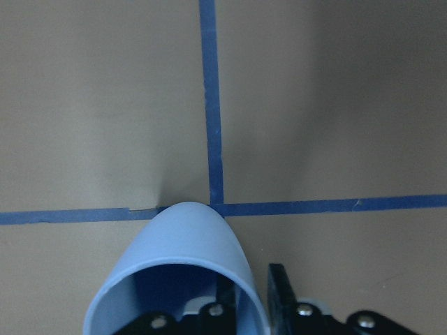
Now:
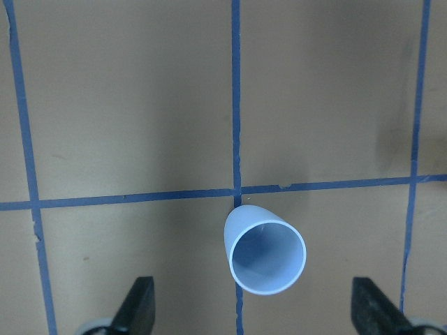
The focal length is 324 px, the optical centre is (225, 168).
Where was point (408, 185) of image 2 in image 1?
out of view
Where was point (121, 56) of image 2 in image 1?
out of view
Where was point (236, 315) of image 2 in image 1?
out of view
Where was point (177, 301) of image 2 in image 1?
out of view
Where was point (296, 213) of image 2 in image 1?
out of view
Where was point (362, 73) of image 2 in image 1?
out of view
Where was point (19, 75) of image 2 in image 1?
out of view
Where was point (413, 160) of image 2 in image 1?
out of view
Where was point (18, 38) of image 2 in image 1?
out of view
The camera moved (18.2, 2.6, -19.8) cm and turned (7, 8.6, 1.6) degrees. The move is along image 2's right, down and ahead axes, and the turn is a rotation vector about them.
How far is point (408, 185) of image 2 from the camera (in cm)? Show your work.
In image 1: out of view, so can't triangulate
Depth ≈ 49.9 cm
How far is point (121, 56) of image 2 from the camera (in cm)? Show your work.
In image 1: out of view, so can't triangulate
Depth ≈ 41.5 cm
